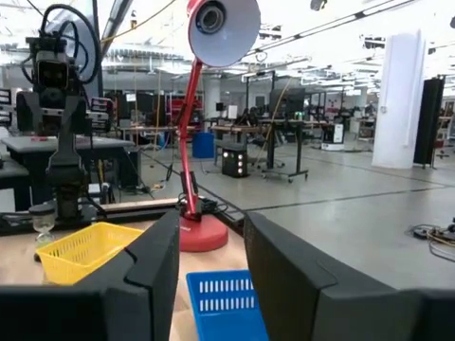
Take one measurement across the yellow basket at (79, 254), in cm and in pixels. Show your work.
True size ≈ 16.5 cm
Edges: (44, 271), (137, 230)
Size in the image = √((137 − 44)² + (271 − 230)²) = 102 px
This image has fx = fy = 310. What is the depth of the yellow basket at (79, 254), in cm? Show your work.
Depth = focal length × true size ÷ size in the image = 310 × 16.5 ÷ 102 = 50.1 cm
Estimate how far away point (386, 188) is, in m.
4.376
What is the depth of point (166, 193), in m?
3.773
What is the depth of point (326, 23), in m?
5.019
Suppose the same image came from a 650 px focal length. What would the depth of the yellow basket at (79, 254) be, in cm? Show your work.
Depth = focal length × true size ÷ size in the image = 650 × 16.5 ÷ 102 = 105.1 cm
